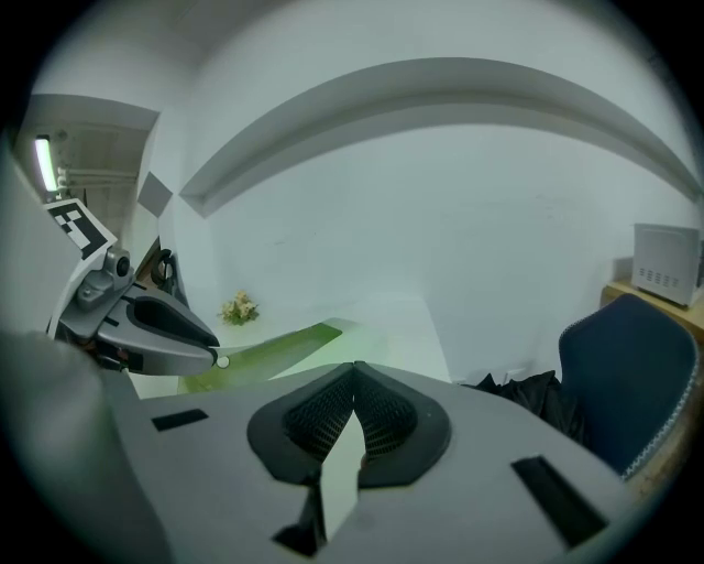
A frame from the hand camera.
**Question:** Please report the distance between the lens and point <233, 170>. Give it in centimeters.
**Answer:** 62.0 cm

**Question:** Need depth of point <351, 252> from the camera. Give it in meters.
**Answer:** 0.560 m

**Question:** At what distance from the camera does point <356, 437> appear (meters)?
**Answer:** 0.163 m

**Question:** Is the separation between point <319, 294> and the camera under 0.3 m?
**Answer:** no

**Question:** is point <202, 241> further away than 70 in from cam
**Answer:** no

